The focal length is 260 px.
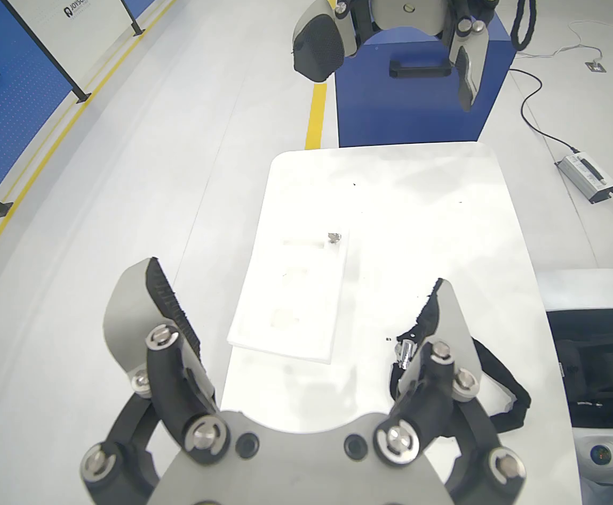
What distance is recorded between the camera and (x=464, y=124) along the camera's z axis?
70.1 cm

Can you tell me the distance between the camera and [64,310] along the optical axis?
4.460ft

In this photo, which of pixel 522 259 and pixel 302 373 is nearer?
pixel 302 373

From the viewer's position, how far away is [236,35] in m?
2.65

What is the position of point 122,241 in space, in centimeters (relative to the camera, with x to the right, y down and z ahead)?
(-113.1, -6.9, 153.1)

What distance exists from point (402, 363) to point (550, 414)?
250 millimetres

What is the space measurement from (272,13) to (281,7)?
0.15 m

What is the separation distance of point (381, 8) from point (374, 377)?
488 millimetres

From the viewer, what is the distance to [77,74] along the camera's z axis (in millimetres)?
2550

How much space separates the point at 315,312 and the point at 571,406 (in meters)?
0.76

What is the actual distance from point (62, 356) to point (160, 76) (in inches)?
103.61

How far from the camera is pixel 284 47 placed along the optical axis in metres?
2.35

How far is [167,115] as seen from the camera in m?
2.12

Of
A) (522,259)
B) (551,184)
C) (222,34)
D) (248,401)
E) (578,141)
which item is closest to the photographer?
(248,401)

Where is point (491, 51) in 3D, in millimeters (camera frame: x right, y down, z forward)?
(407, -444, 547)

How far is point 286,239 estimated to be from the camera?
1.932 feet

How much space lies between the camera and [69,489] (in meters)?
0.91

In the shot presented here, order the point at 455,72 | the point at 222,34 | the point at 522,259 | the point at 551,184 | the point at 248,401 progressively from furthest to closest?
the point at 222,34 > the point at 551,184 > the point at 455,72 > the point at 522,259 > the point at 248,401

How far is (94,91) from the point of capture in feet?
8.73

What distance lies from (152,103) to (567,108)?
3131 mm

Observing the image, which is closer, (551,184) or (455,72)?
(455,72)

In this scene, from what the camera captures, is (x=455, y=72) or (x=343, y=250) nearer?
(x=343, y=250)

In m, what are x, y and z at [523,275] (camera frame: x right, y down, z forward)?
(0.431, 0.045, 0.492)
